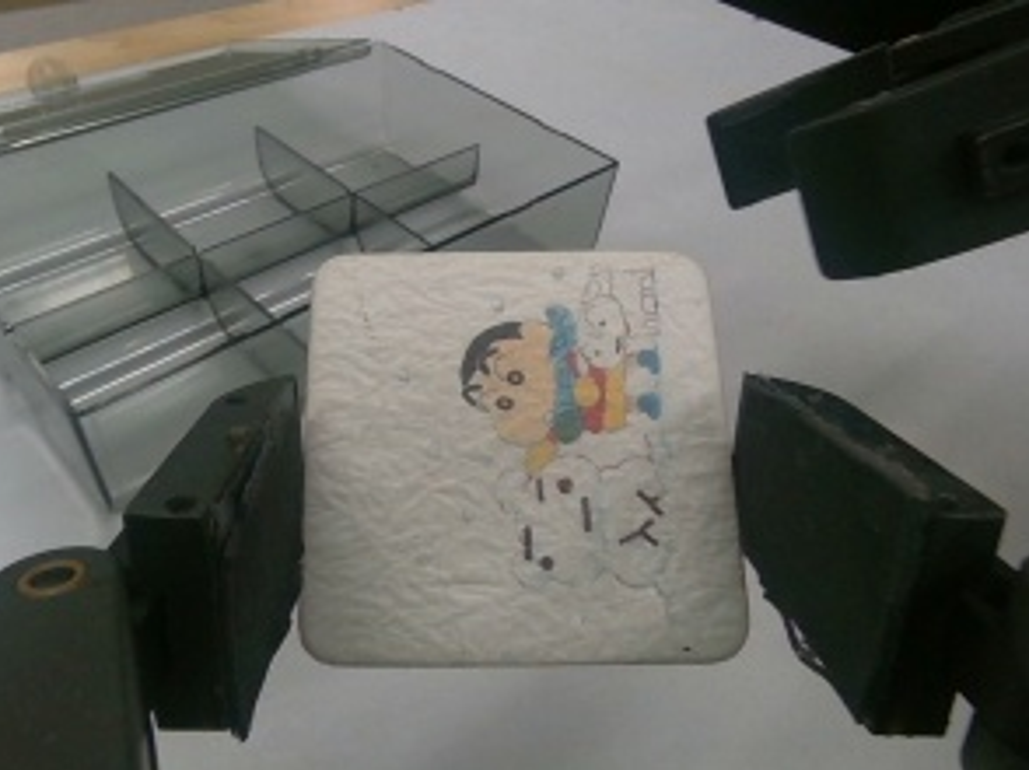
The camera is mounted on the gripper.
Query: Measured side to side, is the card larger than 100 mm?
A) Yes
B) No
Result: B) No
